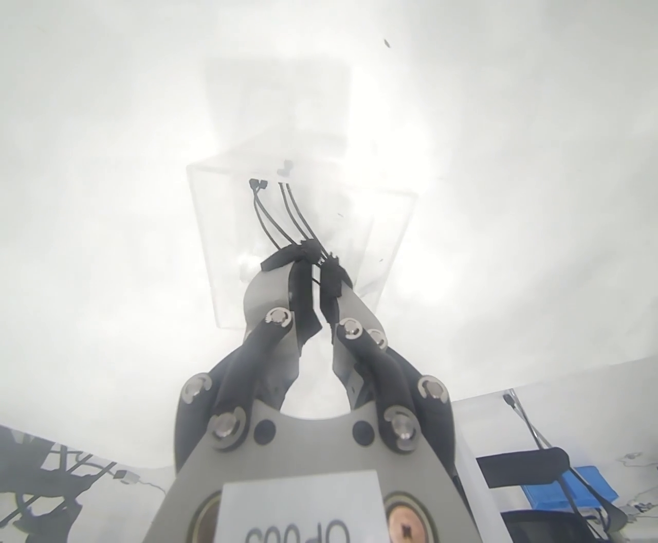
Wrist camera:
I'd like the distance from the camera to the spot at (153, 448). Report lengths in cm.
35.1 cm
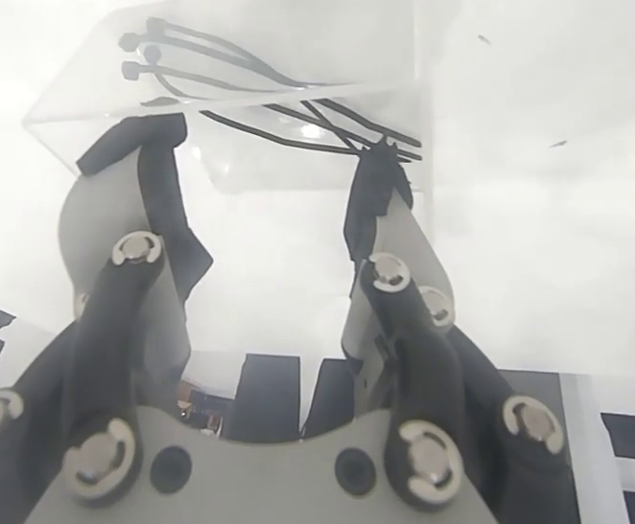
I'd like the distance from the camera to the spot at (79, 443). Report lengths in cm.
6.5 cm
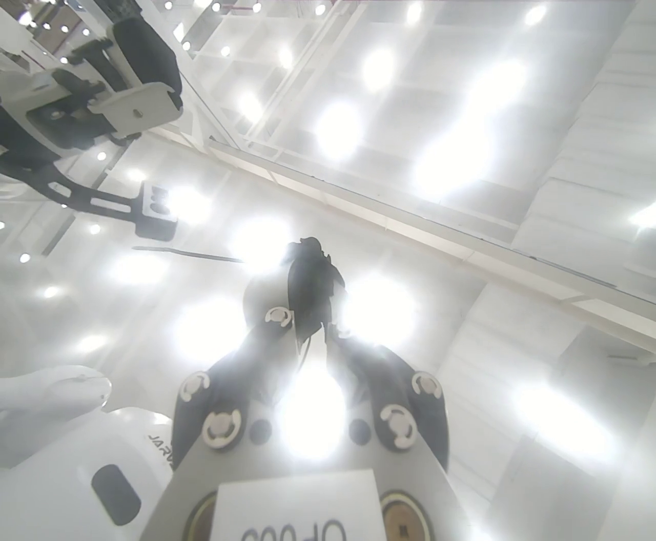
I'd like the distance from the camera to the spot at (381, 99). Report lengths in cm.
544.5 cm
